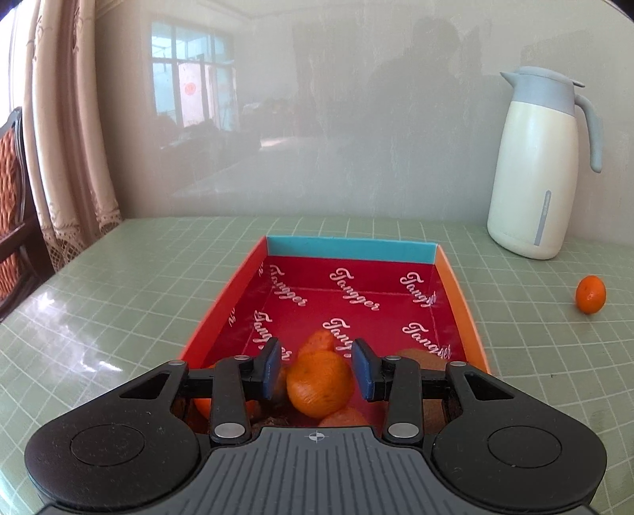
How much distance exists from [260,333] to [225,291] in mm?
60

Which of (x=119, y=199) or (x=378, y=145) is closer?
(x=378, y=145)

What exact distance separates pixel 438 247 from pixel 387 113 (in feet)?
0.882

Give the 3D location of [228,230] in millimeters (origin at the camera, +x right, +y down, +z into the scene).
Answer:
(-134, -65, 435)

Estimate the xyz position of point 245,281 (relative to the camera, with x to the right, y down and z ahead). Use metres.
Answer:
(-0.057, 0.007, 0.235)

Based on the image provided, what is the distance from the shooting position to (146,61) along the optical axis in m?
0.398

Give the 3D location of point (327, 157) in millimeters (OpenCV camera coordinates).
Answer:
(18, -188, 453)

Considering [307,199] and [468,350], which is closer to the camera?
[468,350]

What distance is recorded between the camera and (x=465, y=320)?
6.83 inches

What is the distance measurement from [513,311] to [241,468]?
29.5 centimetres

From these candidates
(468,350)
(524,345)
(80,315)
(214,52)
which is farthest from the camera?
(214,52)

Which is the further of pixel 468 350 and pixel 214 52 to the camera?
pixel 214 52

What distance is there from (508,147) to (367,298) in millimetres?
282

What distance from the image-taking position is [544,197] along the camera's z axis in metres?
0.285

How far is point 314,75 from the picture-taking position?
0.388 meters

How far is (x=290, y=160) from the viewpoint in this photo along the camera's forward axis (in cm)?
46.7

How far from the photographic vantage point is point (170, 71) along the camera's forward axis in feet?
1.337

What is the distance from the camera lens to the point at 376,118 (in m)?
0.405

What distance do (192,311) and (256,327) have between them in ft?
0.247

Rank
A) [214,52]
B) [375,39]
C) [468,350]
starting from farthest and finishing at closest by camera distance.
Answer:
[214,52], [375,39], [468,350]

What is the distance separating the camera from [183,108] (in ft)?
1.460

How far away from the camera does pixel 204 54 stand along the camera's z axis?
38.7 centimetres

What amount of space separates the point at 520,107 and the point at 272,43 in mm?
383
